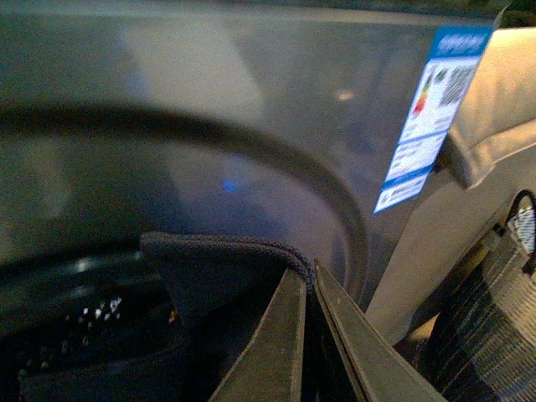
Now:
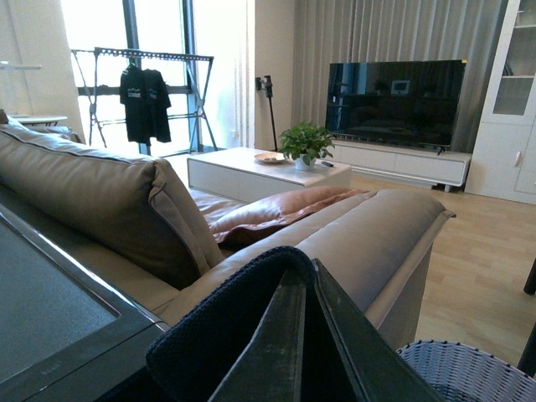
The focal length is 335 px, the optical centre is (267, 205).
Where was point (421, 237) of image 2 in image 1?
out of view
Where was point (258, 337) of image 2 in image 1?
on the gripper
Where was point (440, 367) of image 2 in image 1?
out of view
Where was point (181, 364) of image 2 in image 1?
moved
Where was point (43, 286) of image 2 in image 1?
out of view
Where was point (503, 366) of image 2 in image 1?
out of view
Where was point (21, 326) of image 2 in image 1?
out of view
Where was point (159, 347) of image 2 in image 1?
on the gripper
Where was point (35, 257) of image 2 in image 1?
out of view
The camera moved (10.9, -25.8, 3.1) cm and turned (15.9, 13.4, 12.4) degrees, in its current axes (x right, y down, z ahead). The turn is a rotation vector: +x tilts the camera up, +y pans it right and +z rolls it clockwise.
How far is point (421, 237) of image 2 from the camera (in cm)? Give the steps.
Same point in image 1: out of view, so can't triangulate
Depth: about 86.5 cm
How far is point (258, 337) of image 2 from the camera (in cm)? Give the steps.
Same point in image 1: it moves with the camera, so can't triangulate
Depth: about 6.7 cm
